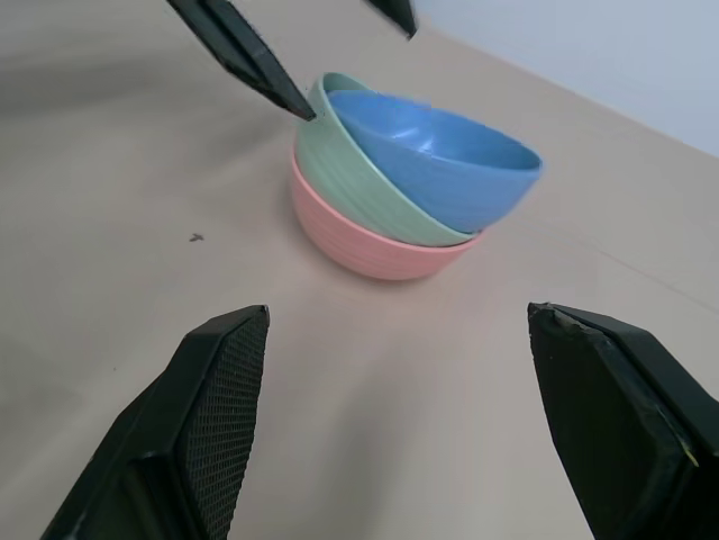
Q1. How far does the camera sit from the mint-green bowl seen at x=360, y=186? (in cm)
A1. 22.5

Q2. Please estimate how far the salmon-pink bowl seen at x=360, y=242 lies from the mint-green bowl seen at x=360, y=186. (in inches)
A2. 1.3

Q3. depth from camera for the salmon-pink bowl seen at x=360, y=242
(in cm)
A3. 24.3

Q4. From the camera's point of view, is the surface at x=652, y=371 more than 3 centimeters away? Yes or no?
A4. yes

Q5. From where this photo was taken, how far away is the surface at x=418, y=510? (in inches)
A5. 7.6

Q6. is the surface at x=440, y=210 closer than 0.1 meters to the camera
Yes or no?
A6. no

